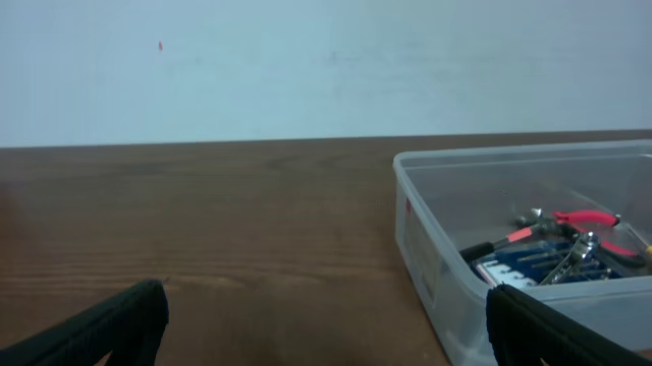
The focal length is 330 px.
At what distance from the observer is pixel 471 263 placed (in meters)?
0.31

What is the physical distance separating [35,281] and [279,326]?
251 mm

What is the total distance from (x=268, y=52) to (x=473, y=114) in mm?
380

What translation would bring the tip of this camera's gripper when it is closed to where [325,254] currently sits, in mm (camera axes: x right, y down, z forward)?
(-2, 42, 258)

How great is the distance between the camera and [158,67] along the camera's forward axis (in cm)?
54.4

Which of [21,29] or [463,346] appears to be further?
[21,29]

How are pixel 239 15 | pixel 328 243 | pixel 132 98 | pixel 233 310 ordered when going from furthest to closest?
pixel 132 98 → pixel 239 15 → pixel 328 243 → pixel 233 310

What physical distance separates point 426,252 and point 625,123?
0.66 meters

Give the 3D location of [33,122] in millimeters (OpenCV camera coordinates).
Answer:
(-520, -108, 576)

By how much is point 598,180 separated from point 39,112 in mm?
844

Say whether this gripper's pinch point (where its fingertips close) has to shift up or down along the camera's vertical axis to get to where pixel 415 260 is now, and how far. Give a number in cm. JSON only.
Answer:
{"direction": "down", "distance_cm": 3.6}

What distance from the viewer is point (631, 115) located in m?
0.63

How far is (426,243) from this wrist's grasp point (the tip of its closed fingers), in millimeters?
171

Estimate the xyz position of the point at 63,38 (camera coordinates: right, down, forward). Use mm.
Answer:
(-420, -231, 519)

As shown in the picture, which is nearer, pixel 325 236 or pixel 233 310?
pixel 233 310

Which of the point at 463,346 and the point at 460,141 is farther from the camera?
the point at 460,141

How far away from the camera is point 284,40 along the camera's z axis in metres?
0.52

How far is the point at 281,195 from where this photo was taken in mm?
453

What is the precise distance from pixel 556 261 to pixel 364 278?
0.19 meters

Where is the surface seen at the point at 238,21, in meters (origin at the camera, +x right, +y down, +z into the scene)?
(-0.139, -0.252, 0.512)

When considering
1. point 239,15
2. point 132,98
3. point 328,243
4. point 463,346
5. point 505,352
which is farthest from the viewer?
point 132,98

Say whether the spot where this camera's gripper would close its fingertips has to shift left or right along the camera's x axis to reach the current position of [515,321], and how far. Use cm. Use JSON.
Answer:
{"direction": "right", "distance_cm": 4.7}

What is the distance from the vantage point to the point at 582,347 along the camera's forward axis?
0.06m

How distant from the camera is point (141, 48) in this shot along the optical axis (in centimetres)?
53.0

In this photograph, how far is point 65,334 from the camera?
0.205 feet

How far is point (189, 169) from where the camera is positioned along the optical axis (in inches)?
20.51

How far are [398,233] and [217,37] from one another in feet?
1.37
